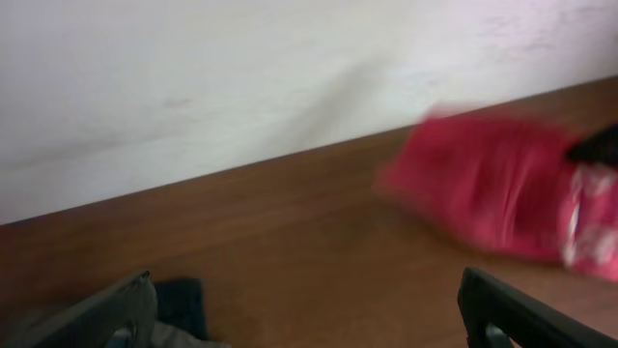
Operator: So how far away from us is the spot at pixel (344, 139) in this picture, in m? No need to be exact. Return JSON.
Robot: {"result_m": 0.63}
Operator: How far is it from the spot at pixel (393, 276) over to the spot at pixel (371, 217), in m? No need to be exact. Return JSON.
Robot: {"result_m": 0.10}
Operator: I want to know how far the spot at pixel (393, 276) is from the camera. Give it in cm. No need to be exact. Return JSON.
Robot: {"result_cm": 46}
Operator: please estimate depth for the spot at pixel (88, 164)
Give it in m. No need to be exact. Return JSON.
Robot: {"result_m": 0.51}
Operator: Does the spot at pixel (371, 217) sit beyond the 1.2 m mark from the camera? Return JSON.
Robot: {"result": false}
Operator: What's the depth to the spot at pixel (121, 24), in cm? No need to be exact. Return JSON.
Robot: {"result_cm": 37}
